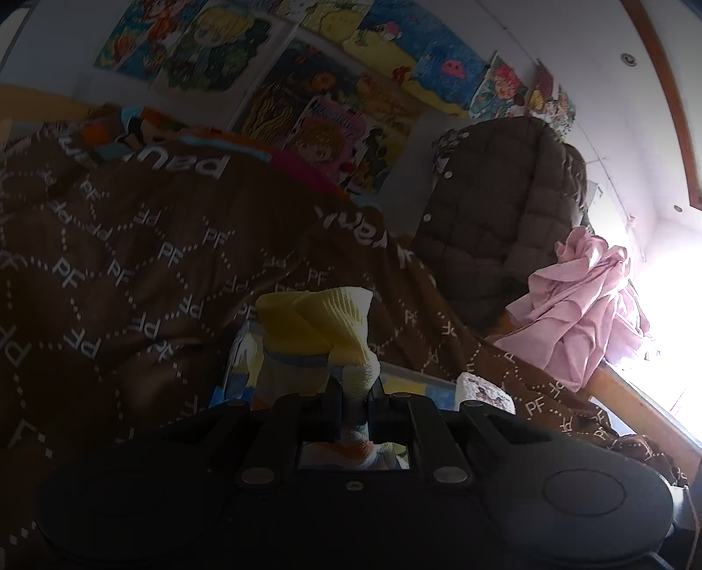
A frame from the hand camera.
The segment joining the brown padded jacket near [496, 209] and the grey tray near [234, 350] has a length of 72.1 centimetres.
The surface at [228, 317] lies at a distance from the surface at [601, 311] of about 66.6 centimetres.
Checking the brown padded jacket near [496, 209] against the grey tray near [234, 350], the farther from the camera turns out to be the brown padded jacket.
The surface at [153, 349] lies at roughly 24.6 centimetres from the camera.
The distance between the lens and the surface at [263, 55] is 75.1 centimetres.
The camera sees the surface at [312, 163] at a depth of 95.8 centimetres.
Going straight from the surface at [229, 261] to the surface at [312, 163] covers 67.0 centimetres.
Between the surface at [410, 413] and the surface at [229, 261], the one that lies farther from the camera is the surface at [229, 261].
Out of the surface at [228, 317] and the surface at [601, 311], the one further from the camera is the surface at [601, 311].
